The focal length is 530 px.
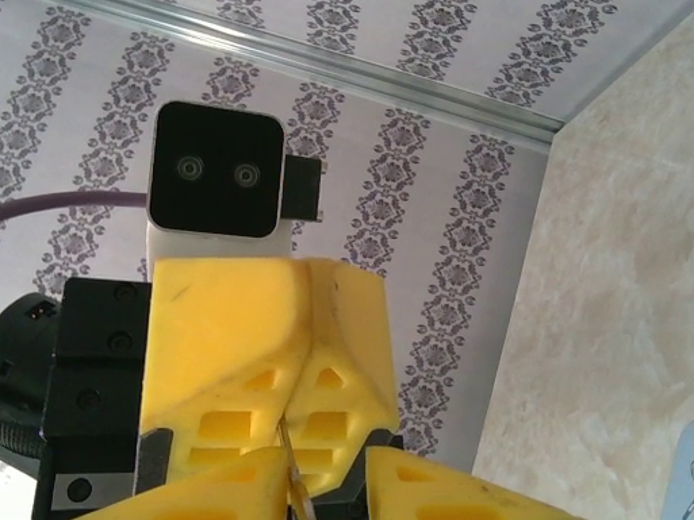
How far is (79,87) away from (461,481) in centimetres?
87.1

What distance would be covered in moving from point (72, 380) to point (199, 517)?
9.1cm

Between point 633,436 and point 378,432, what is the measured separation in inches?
13.84

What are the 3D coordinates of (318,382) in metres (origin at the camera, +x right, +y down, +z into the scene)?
(-0.005, 0.022, 0.093)

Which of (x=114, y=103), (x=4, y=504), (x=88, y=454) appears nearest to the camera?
(x=88, y=454)

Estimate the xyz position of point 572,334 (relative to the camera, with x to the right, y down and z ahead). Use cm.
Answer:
(21.8, 7.2, 52.0)

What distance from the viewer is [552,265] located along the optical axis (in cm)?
62.2

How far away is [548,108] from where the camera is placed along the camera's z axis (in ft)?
2.525

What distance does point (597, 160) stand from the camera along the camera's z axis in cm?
59.0

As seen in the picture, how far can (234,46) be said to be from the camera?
2.628 ft

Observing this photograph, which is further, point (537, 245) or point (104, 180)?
point (104, 180)

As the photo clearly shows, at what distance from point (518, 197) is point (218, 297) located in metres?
0.754

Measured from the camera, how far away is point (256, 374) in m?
0.087

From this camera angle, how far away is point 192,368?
90 mm

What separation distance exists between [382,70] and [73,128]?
0.464 m

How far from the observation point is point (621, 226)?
1.615 ft

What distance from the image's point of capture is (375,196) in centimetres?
78.9

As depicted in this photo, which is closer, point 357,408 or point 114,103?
point 357,408

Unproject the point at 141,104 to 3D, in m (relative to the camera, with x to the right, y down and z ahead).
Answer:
(-0.307, -0.232, 0.785)

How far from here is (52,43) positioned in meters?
0.790

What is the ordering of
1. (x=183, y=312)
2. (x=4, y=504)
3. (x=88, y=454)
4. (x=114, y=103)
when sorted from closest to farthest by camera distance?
(x=183, y=312) → (x=88, y=454) → (x=4, y=504) → (x=114, y=103)

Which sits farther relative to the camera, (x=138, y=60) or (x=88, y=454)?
(x=138, y=60)

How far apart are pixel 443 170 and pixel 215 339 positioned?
2.443ft
